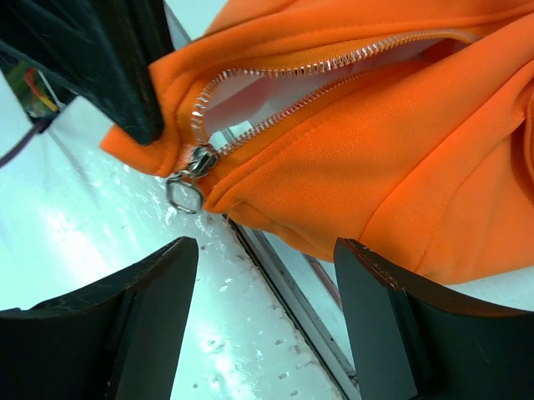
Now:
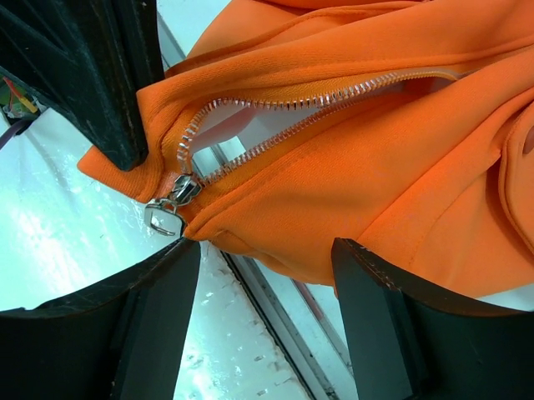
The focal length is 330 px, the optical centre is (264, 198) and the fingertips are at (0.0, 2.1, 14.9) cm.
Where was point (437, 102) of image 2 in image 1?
[451, 67]
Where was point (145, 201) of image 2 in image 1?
[165, 175]
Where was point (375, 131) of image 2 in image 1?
[388, 98]
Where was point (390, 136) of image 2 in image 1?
[404, 102]
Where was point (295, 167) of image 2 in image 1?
[309, 137]
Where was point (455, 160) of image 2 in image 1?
[475, 125]
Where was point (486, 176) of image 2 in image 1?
[511, 140]
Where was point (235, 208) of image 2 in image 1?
[251, 178]
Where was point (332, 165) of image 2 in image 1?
[345, 133]
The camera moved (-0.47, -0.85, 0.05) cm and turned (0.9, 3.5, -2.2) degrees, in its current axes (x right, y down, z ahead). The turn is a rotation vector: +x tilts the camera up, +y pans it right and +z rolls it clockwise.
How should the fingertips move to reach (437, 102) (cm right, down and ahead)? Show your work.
Match in image 1: (451, 67)
Lens distortion: small
Without the rotation = (451, 67) rotated by (-0.9, -3.5, 2.2) degrees = (429, 84)
Parallax in y = 84 - 102 = -18 px
Pixels from centre = 84 - 198 = -114 px
Depth = (focal length * move down - pixels from centre * move ahead) / parallax = (330 * (-0.85) - (-114) * 0.05) / (-18) = (-280.5 - (-5.7)) / (-18) = -274.8 / (-18) = 15.3 cm
Right of the camera ≈ 8.2 cm
Down from the camera ≈ -4.5 cm
From the fingertips = (right, down, depth) - fingertips = (8.2, -4.5, 15.3) - (0.0, 2.1, 14.9) = (8.2, -6.6, 0.4) cm
If I closed now, would that point be between the fingertips? no
